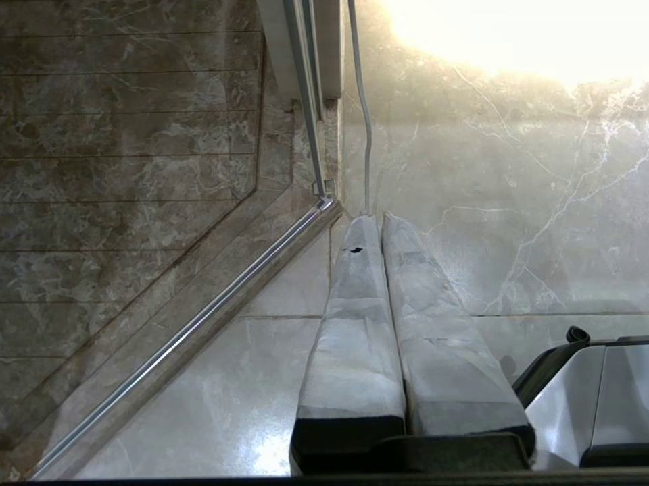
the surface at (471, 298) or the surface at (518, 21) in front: The surface at (471, 298)
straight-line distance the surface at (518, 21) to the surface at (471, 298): 486 millimetres
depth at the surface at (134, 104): 707 millimetres
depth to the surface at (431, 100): 704 millimetres
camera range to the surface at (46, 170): 675 millimetres
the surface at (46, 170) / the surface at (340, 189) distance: 444 millimetres
